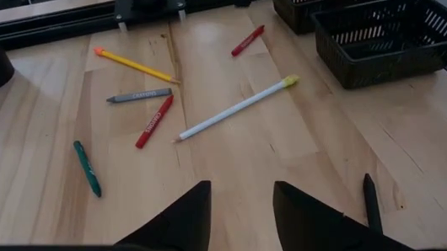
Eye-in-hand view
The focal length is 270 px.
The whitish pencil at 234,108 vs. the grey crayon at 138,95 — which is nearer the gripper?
whitish pencil
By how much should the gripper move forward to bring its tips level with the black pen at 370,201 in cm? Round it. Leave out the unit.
11
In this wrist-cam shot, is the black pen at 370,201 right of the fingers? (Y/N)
Y
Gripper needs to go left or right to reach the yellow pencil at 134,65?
left
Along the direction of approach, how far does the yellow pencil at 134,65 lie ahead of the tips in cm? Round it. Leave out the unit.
33
